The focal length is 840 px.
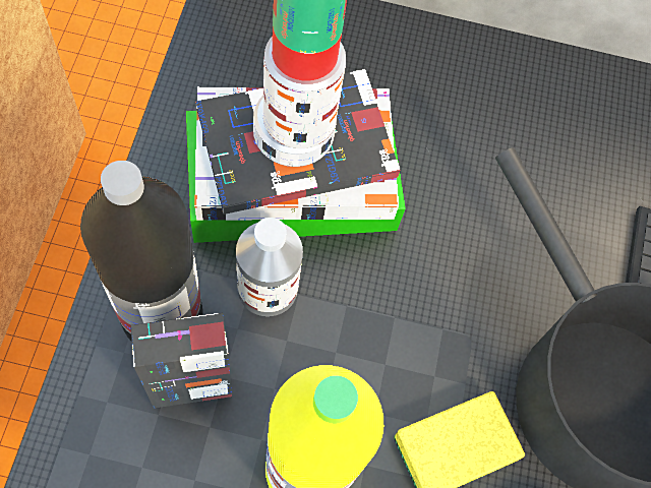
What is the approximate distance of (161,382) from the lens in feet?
2.57

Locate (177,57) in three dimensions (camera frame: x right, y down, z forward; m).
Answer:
(-0.185, -0.233, 1.047)

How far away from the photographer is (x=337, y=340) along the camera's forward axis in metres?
0.91

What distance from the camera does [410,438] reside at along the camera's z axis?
33.30 inches

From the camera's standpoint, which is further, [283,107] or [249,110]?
[249,110]

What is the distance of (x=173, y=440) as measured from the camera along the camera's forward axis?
0.86 metres

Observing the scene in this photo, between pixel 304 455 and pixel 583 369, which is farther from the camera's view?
pixel 583 369

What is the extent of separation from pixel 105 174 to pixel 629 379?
61.2 centimetres

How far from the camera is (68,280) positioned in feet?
5.08

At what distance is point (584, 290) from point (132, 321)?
0.45 metres

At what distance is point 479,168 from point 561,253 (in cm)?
20.8

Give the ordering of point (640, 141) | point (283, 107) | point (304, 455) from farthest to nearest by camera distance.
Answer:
1. point (640, 141)
2. point (283, 107)
3. point (304, 455)

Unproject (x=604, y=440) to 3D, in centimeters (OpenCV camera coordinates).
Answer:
(29.6, 20.9, 89.0)

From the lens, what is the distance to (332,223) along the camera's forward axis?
0.94m

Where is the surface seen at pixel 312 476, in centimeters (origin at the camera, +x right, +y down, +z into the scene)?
(-0.9, 17.3, 62.5)

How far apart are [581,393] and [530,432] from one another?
0.08 m

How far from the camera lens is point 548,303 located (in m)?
0.95

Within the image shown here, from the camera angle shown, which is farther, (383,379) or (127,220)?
(383,379)

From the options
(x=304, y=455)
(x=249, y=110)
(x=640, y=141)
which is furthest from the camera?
(x=640, y=141)

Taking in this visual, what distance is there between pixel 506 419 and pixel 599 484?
0.11m

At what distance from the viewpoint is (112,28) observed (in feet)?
5.84

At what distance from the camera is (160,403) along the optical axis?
85.2 cm

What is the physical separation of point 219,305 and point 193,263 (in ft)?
0.50
